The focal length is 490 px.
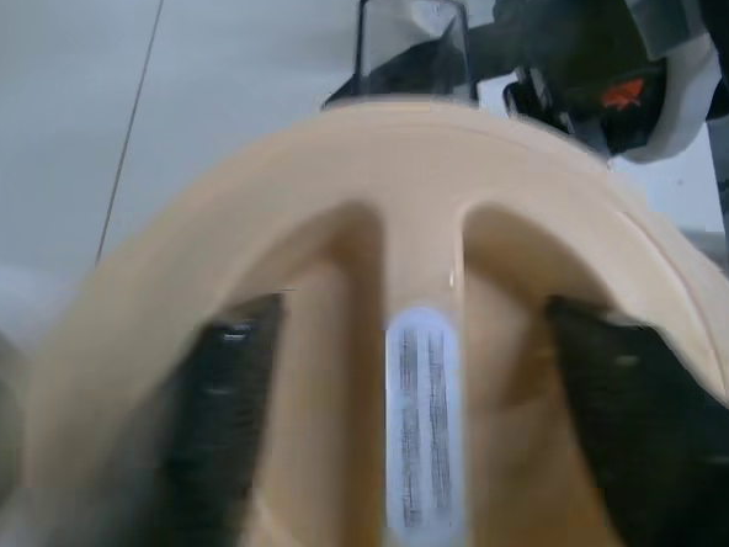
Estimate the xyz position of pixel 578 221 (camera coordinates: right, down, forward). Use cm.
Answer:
(4.6, -1.1, 10.5)

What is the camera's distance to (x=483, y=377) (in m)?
0.104

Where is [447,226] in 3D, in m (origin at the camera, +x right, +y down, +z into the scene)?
(0.017, -0.010, 0.099)

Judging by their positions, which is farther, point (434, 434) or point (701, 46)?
point (701, 46)

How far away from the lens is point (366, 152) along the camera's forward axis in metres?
0.104

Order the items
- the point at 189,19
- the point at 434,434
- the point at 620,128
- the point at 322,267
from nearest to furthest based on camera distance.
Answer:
1. the point at 434,434
2. the point at 322,267
3. the point at 620,128
4. the point at 189,19

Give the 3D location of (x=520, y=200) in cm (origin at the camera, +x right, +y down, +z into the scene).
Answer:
(3.3, -1.6, 10.4)

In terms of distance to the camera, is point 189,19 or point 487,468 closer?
point 487,468

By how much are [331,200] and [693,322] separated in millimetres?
80

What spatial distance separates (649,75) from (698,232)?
0.203 m

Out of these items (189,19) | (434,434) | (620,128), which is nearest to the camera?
(434,434)

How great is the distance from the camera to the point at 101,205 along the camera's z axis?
0.304 m

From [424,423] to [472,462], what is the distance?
24 mm

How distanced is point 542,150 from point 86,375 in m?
0.105

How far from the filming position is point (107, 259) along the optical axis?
0.102m

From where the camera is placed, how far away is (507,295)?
10.9cm

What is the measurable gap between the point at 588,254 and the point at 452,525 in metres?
0.061

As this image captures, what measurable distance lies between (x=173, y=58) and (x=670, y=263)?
1.109 ft

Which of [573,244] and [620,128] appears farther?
[620,128]

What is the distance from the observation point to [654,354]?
3.17 inches

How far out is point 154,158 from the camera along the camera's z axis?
314 millimetres

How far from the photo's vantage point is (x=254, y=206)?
100 mm

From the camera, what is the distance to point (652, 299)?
101 mm
